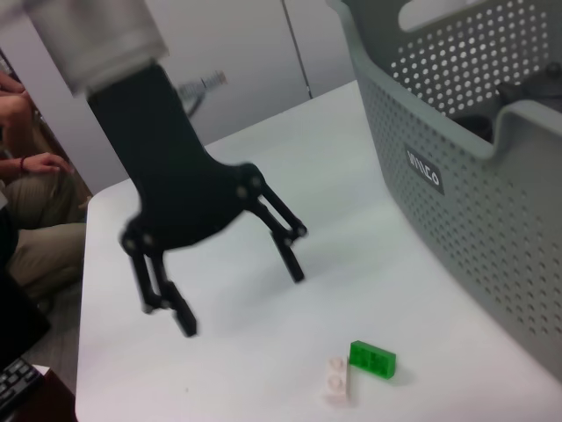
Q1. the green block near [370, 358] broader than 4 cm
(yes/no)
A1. no

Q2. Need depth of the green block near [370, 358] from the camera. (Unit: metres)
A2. It's about 0.37 m away.

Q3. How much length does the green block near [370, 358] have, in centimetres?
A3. About 3 cm.

